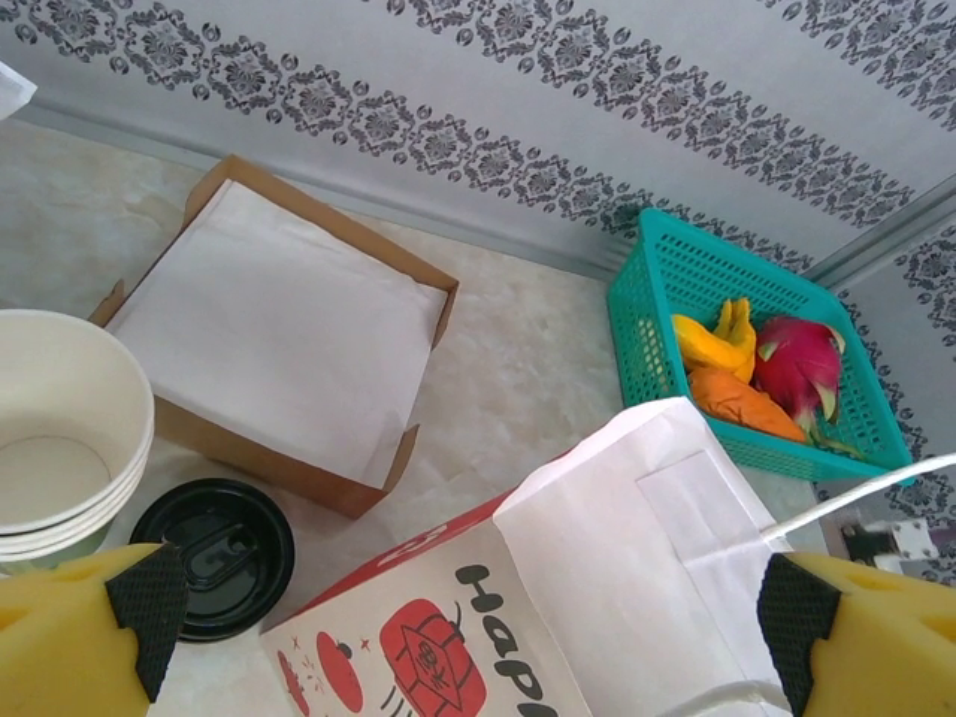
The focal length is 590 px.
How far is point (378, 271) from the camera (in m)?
0.495
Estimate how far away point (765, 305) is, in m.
0.745
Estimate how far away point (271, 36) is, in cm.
45.3
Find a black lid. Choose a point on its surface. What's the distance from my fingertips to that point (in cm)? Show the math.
Where the fingertips would meet: pixel (473, 577), depth ≈ 9.4 cm
Black lid: pixel (230, 534), depth ≈ 35.7 cm
Forward = object depth − fingertip depth = 35.7 − 9.4 = 26.3 cm
Right of the fingertips ≈ -14.5 cm
Down from the fingertips ≈ 7.0 cm
Straight-line distance = √(forward² + right² + down²) = √(26.3² + (-14.5)² + 7.0²) = 30.8 cm
